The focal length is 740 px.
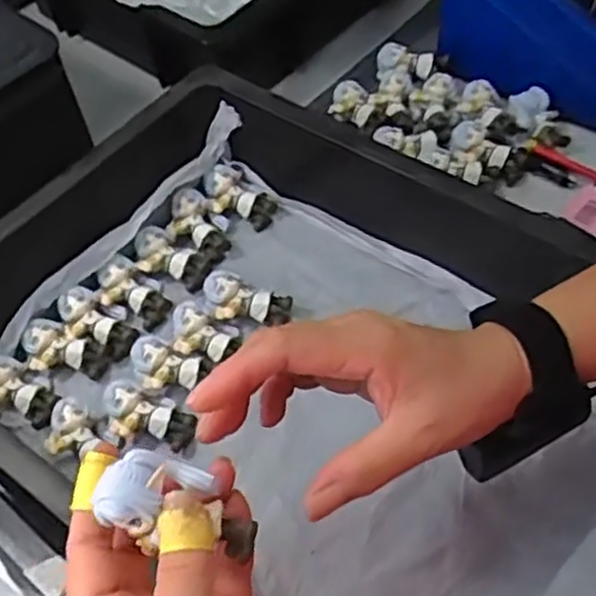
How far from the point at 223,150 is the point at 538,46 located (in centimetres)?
24.4

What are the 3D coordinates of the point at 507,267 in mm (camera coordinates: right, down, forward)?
(132, -18, 469)

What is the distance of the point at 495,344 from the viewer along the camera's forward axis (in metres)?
0.34

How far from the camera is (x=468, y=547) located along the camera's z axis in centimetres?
41.6

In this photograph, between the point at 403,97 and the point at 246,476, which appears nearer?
the point at 246,476

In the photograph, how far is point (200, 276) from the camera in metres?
0.55

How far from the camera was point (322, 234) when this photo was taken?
1.852ft

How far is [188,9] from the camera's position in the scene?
1.987ft

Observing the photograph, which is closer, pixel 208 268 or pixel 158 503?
pixel 158 503

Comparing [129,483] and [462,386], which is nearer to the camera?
[129,483]

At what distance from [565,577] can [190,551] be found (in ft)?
0.75

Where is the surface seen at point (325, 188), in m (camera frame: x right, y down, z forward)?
(0.021, -0.081, 0.570)

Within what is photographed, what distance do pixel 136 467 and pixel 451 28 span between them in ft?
1.53

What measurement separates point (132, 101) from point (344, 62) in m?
0.19

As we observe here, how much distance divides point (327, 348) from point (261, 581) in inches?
7.31

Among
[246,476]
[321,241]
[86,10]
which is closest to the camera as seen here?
[246,476]

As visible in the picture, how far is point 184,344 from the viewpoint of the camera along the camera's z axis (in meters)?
0.50

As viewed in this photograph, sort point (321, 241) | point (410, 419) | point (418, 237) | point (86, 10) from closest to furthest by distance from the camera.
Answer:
point (410, 419)
point (418, 237)
point (321, 241)
point (86, 10)

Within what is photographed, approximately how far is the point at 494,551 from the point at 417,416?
162mm

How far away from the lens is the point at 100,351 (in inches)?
20.32

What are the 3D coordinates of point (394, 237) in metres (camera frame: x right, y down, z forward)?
(0.068, -0.041, 0.524)

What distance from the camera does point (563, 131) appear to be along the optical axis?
1.886ft

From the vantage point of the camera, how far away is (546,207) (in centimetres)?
55.7
